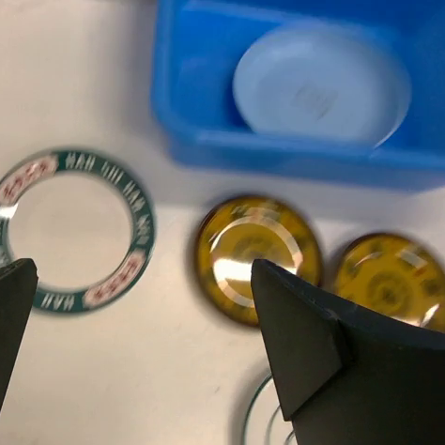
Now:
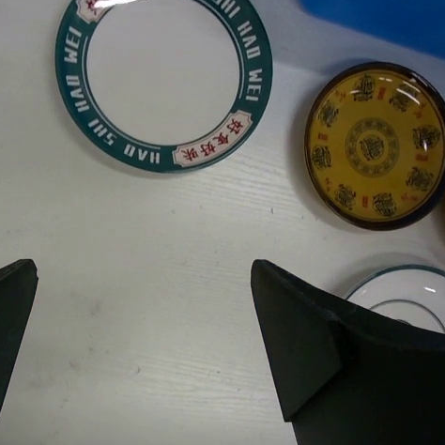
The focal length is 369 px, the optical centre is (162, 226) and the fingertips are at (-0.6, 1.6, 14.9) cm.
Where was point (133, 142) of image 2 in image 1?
[51, 290]
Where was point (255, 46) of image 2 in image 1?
[139, 200]
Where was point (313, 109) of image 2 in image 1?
[194, 241]
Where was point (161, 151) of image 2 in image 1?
[75, 295]
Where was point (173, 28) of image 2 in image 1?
[72, 200]
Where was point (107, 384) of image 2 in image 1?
out of view
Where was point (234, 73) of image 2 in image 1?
[124, 226]
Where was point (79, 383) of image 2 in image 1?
out of view
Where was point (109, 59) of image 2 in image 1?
[24, 232]
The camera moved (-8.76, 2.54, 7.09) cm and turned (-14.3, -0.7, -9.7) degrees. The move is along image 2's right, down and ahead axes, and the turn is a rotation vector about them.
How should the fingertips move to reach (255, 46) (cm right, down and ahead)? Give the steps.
In image 1: (139, 200)
Lens distortion: small
Corrected for the turn = (139, 200) rotated by (14.3, 0.7, 9.7) degrees = (155, 101)
Disparity in x = 155 - 255 = -100 px
Pixels from centre = 155 - 162 = -7 px
Depth = (focal length · move right - pixels from centre · move ahead) / disparity = (369 · (-8.76) - (-7) · 7.09) / (-100) = (-3232.44 - (-49.63)) / (-100) = -3182.81 / (-100) = 31.8 cm
Right of the camera ≈ 8.1 cm
Down from the camera ≈ -15.7 cm
From the fingertips = (right, down, depth) - fingertips = (8.1, -15.7, 31.8) - (-0.6, 1.6, 14.9) = (8.7, -17.3, 16.9) cm
Between the fingers? no
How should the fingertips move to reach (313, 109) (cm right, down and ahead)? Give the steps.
In image 1: (194, 241)
Lens distortion: small
Corrected for the turn = (194, 241) rotated by (14.3, 0.7, 9.7) degrees = (204, 154)
Disparity in x = 204 - 313 = -109 px
Pixels from centre = 204 - 162 = 42 px
Depth = (focal length · move right - pixels from centre · move ahead) / disparity = (369 · (-8.76) - 42 · 7.09) / (-109) = (-3232.44 - 297.78) / (-109) = -3530.22 / (-109) = 32.4 cm
Right of the camera = (x - centre x) · depth / focal length = (313 - 162) · 32.4 / 369 = 13.3 cm
Down from the camera = (y - centre y) · depth / focal length = (109 - 226) · 32.4 / 369 = -10.3 cm
From the fingertips = (right, down, depth) - fingertips = (13.3, -10.3, 32.4) - (-0.6, 1.6, 14.9) = (13.9, -11.9, 17.5) cm
Between the fingers? no
